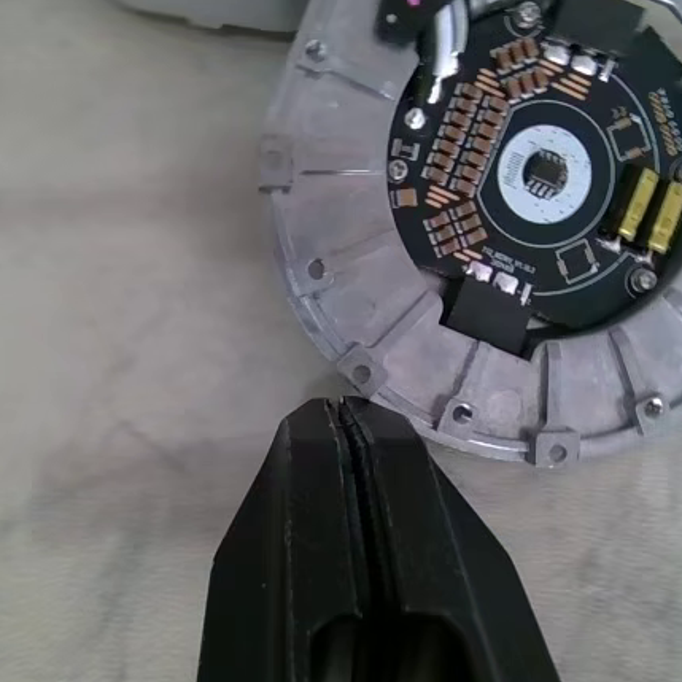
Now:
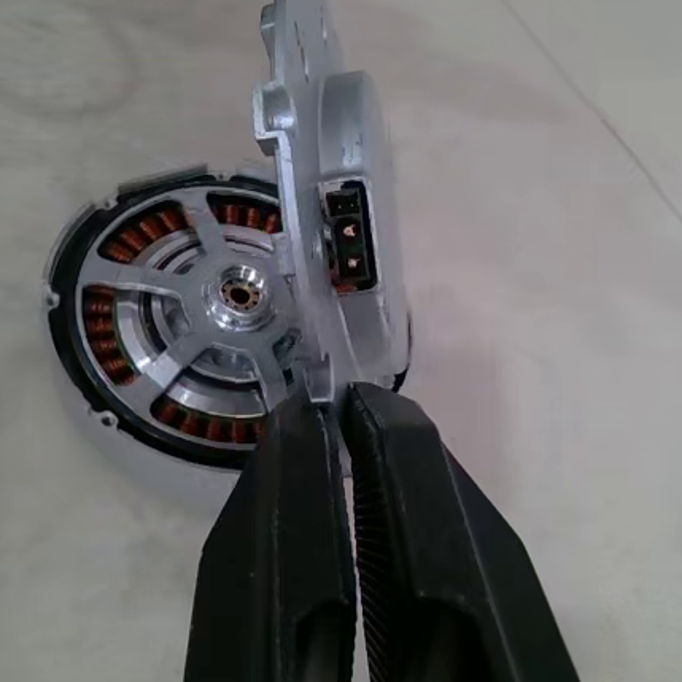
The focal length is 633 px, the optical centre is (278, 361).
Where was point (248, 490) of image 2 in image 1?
on the gripper
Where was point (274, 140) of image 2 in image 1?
moved
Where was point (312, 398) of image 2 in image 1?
on the gripper
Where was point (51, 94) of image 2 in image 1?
out of view
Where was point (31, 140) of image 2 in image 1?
out of view
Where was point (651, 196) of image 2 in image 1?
out of view
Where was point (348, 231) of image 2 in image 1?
moved
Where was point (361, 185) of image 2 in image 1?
moved
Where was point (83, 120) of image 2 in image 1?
out of view
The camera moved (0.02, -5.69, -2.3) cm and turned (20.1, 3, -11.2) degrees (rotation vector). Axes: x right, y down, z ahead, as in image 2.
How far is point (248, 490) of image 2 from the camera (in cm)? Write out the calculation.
Same point in image 1: it moves with the camera, so can't triangulate
Depth ≈ 7.2 cm
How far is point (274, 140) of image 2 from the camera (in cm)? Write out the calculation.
Same point in image 1: it moved, so can't triangulate
Depth ≈ 9.6 cm
